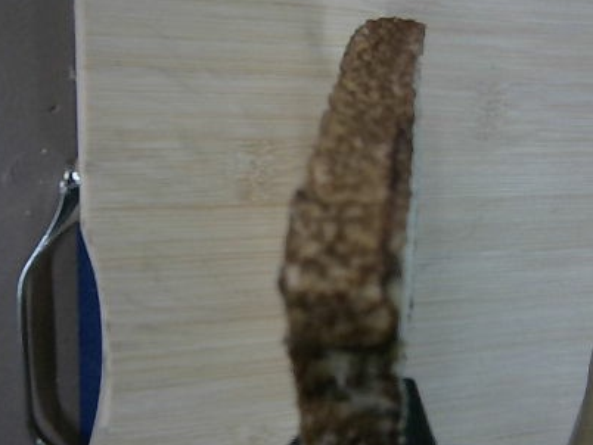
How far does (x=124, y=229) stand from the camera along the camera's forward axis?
0.196 meters

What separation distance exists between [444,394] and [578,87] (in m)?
0.115

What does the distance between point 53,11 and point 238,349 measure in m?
0.114

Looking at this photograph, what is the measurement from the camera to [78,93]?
0.182 meters

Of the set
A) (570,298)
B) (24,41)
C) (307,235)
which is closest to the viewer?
(307,235)

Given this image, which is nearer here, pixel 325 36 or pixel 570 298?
pixel 325 36

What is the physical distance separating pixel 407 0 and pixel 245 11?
0.049 m

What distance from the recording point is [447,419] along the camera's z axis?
0.246 m

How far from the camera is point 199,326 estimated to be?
212 millimetres

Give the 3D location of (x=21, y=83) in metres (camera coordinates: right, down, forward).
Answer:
(-0.076, -0.038, 0.188)

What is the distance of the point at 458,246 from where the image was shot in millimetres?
224

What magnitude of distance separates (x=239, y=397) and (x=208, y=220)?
61 millimetres

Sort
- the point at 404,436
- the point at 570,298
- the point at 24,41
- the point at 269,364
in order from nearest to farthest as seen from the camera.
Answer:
the point at 404,436 < the point at 24,41 < the point at 269,364 < the point at 570,298

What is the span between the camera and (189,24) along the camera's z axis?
18.3 cm

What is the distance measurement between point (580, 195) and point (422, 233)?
6.1 centimetres

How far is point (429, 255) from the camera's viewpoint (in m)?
0.222

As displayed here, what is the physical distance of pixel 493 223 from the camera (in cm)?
22.5

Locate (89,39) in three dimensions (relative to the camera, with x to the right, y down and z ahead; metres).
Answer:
(-0.054, -0.048, 0.177)

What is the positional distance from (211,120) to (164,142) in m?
0.015

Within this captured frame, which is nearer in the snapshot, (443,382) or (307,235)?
(307,235)

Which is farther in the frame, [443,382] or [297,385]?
[443,382]

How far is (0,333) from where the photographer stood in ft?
0.692

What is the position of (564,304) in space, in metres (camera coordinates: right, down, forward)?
(0.097, 0.030, 0.247)
